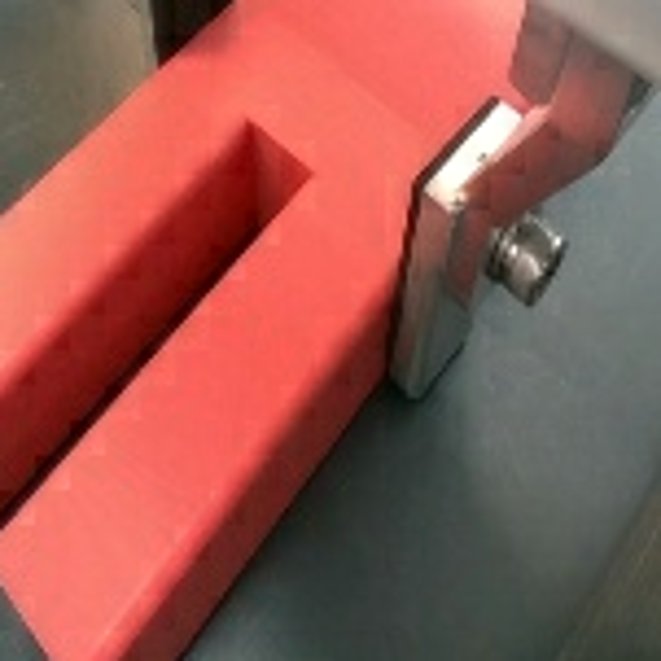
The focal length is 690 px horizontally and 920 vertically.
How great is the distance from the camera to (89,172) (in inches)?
5.30

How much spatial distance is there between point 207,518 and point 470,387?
0.06m

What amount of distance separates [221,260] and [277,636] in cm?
6.7

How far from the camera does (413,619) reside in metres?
0.12

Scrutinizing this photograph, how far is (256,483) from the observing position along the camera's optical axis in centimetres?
11.3

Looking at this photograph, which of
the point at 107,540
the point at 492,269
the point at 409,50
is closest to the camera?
the point at 107,540

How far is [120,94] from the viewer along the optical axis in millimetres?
167

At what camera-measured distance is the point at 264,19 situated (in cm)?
15.6

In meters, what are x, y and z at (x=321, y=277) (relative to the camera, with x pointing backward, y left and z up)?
(-0.127, 0.002, 0.007)

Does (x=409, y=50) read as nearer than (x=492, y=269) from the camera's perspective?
No

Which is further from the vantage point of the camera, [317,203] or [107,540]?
[317,203]

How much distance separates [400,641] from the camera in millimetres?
116

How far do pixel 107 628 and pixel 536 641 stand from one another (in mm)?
71

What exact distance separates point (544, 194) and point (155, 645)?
0.271 feet

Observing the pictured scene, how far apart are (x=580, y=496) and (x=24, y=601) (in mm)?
97

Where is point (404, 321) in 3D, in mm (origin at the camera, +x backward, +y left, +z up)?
(-130, -14, 1)

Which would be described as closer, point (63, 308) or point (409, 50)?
point (63, 308)

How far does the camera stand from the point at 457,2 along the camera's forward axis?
6.27 inches

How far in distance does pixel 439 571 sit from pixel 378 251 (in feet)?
0.15

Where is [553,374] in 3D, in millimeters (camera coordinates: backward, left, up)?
(-140, -44, -7)

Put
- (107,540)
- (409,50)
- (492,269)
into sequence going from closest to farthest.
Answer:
(107,540) < (492,269) < (409,50)

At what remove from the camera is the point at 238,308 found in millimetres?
123

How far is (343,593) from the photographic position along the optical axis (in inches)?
4.69
